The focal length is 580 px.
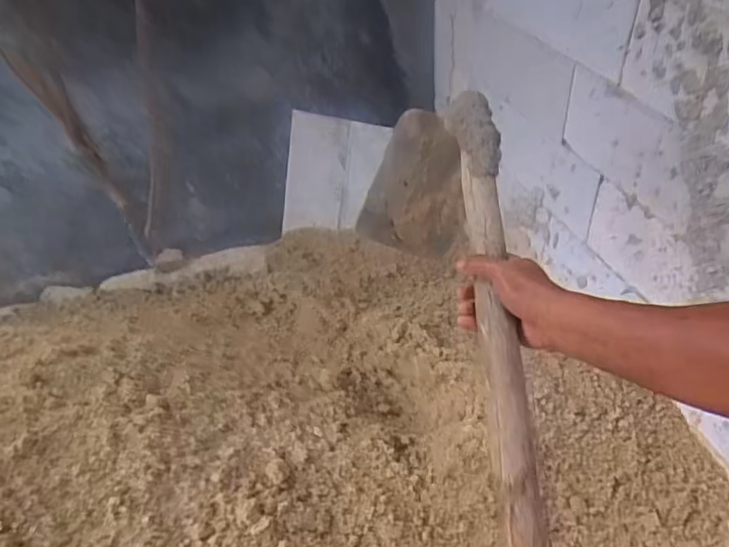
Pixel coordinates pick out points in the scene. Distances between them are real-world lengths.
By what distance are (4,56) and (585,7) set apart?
1.667 meters

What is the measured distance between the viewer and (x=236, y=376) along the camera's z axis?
1.346 meters

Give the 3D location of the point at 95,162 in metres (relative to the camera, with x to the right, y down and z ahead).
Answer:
(-0.836, -0.344, 1.901)

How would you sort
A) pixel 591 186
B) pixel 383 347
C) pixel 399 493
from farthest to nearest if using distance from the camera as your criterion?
pixel 383 347 → pixel 591 186 → pixel 399 493

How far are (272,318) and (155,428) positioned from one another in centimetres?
57.3

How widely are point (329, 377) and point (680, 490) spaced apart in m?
0.800

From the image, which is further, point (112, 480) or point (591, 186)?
point (591, 186)

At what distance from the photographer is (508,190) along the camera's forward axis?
161.6cm

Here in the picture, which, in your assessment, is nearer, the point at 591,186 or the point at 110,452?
the point at 110,452

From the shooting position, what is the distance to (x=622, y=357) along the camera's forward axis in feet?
1.591

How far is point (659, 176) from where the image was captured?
1098 mm

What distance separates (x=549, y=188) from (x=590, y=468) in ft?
2.239

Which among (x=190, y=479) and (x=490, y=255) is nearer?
(x=490, y=255)

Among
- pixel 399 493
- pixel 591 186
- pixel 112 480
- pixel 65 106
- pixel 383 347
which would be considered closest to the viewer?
pixel 112 480

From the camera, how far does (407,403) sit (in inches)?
54.42

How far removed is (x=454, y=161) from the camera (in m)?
0.903

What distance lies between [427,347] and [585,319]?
2.984ft

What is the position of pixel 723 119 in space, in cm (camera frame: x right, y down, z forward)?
(61.1, -26.1, 94.2)

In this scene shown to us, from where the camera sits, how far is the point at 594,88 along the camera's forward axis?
1203 millimetres

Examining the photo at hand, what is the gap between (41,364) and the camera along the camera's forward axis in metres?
1.197

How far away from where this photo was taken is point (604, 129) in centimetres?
119.1

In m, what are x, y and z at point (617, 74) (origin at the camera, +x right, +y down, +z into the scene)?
(0.500, -0.391, 1.110)

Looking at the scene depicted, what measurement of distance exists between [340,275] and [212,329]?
46.0cm
